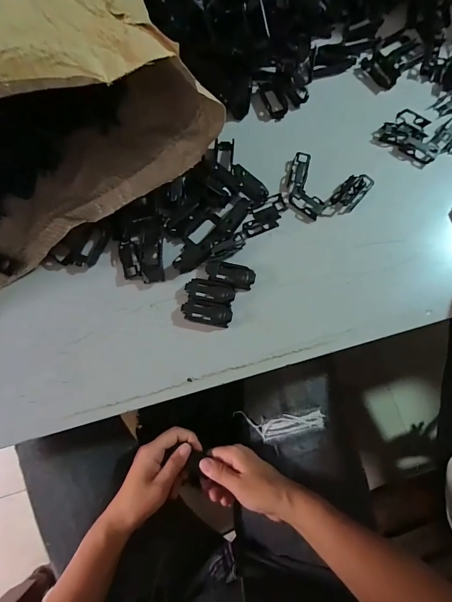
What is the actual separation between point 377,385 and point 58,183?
83.6 cm

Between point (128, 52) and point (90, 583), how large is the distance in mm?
462

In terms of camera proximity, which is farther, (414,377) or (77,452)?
(414,377)

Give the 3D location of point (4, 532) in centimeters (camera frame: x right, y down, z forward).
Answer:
(-55.3, 57.7, 85.4)

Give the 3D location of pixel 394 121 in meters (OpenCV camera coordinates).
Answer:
(0.191, -0.204, 0.389)

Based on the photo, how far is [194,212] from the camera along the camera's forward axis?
1.204 ft

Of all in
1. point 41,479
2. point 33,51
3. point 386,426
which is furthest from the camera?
point 386,426

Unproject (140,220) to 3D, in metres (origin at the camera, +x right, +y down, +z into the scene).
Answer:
(-0.088, -0.083, 0.352)

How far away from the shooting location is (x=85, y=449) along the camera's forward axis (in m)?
0.46

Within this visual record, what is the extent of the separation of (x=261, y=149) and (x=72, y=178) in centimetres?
21.0

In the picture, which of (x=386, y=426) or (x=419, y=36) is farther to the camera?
(x=386, y=426)

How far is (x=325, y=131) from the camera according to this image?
0.40 metres

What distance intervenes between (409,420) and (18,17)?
3.252 ft

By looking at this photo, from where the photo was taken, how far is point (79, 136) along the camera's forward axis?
367 mm

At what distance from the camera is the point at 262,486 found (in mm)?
383

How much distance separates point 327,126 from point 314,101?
0.04 meters

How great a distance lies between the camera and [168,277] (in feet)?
1.18

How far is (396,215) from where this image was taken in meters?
0.38

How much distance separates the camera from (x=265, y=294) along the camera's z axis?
0.36 meters

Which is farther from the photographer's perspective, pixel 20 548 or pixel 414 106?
pixel 20 548

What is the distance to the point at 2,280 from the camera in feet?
1.21

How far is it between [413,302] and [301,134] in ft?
0.75

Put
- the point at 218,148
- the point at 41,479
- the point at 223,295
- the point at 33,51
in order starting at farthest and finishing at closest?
the point at 41,479 > the point at 218,148 > the point at 223,295 > the point at 33,51
